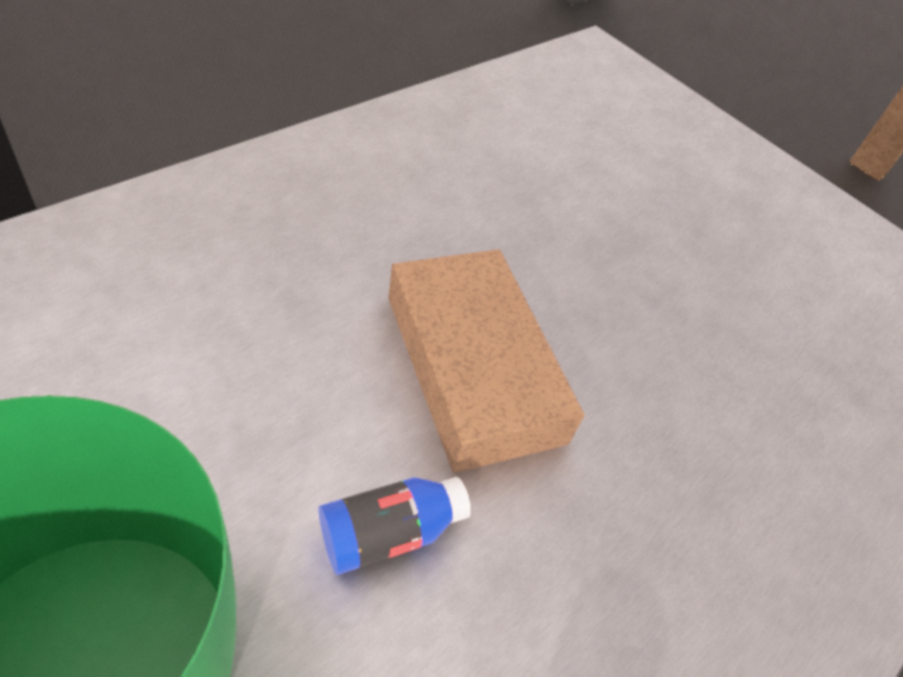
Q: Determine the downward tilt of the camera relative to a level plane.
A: 51 deg.
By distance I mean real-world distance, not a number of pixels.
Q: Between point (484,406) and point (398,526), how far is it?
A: 116mm.
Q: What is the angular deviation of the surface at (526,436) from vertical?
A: 0 deg.
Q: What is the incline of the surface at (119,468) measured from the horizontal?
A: 87 deg.
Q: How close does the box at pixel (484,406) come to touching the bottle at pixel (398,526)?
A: 18mm.
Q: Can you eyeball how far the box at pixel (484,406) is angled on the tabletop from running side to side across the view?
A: 71 deg.
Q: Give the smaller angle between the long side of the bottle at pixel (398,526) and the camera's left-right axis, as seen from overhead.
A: 22 deg.
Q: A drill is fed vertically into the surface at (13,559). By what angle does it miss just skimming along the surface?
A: 9 deg.
